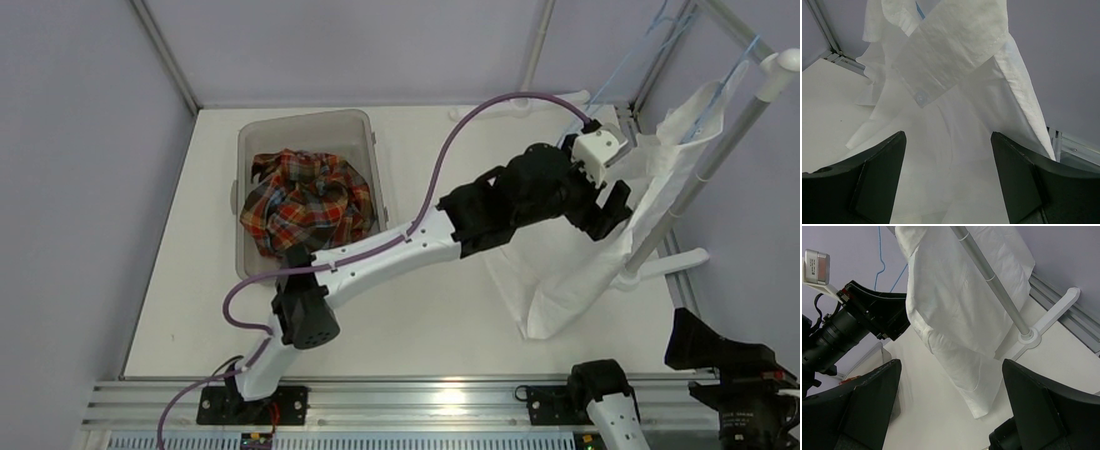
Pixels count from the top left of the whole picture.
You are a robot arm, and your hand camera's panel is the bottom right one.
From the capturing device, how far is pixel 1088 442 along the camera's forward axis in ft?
0.199

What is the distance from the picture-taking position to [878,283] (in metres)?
0.838

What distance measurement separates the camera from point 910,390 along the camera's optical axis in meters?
0.719

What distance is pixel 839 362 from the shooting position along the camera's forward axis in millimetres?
1090

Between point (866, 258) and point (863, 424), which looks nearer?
point (863, 424)

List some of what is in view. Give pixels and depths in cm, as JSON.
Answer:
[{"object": "small white box", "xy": [816, 266], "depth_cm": 23.7}, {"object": "rack pole", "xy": [988, 273], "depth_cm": 35.2}]

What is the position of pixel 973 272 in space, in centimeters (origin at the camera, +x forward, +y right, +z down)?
(37.0, 4.2, -13.8)

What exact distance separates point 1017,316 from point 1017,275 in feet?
0.437

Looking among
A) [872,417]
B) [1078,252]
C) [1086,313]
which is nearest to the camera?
[872,417]

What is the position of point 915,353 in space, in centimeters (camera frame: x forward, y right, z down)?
(82.9, -16.8, 6.0)

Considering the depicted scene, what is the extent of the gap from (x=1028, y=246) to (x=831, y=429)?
70.0 cm

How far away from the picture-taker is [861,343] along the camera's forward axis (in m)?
1.041

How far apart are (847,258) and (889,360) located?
0.469 metres

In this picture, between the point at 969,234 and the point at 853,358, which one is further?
the point at 853,358

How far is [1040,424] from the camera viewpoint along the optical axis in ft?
0.288

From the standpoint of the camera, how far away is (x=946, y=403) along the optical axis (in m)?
0.585

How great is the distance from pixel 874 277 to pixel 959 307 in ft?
2.048

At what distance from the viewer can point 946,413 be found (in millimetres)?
567
